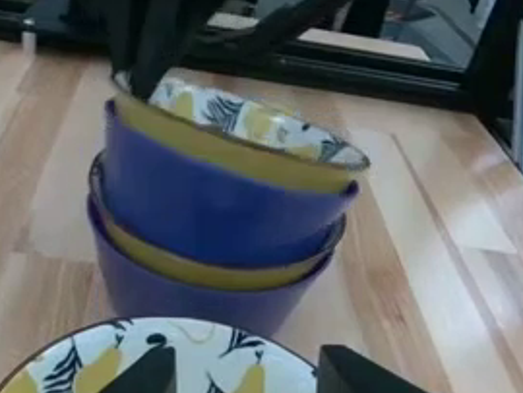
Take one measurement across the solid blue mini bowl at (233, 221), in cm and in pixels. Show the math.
Actual size ≈ 8.9 cm
Opposite edges: (104, 164), (325, 238)
Apparent size = √((325 − 104)² + (238 − 164)²) = 233 px
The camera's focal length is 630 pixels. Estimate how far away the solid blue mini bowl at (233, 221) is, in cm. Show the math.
Depth = focal length × actual size / apparent size = 630 × 8.9 / 233 = 24.1 cm
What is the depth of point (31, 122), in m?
0.44
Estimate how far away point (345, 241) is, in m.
0.39
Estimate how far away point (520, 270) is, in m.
0.39
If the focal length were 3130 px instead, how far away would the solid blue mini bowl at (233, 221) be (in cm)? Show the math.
Depth = focal length × actual size / apparent size = 3130 × 8.9 / 233 = 119.6 cm
